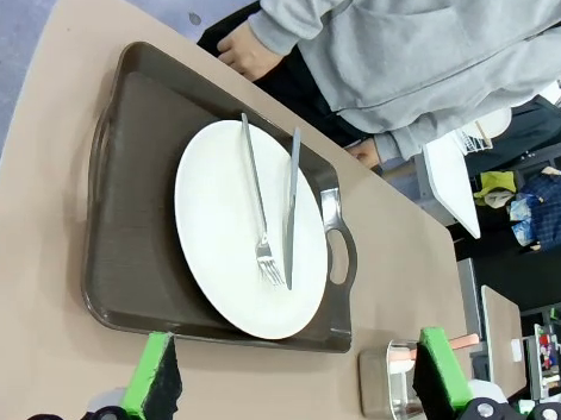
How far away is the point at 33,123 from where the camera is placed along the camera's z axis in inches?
12.73

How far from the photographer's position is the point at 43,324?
0.287 meters

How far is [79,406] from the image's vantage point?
0.287 m

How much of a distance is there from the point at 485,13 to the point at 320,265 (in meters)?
0.435

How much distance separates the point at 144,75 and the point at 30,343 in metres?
0.294

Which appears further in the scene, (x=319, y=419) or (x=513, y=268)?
(x=513, y=268)

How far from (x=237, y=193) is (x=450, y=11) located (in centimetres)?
40.5

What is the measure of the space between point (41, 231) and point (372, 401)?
0.497 meters

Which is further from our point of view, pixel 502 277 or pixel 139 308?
pixel 502 277

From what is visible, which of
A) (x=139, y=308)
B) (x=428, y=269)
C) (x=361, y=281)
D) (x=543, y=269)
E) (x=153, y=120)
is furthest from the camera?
(x=543, y=269)

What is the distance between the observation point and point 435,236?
42.79 inches

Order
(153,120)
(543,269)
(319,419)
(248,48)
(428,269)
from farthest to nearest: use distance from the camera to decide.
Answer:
(543,269), (428,269), (248,48), (319,419), (153,120)

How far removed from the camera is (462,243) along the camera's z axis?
379.6cm

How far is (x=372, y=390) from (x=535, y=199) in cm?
295.6

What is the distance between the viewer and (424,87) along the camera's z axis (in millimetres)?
666

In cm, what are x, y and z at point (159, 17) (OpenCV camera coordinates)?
(-52.7, -83.6, 169.7)

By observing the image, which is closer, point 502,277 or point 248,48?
point 248,48

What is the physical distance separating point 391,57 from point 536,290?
4630 mm

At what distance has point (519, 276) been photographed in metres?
4.381

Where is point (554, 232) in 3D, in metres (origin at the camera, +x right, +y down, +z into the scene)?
(2.046, 0.157, 2.780)

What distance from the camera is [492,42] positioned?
570 millimetres

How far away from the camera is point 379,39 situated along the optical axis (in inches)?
24.13

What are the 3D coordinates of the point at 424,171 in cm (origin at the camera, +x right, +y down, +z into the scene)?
(44.7, -12.0, 128.8)
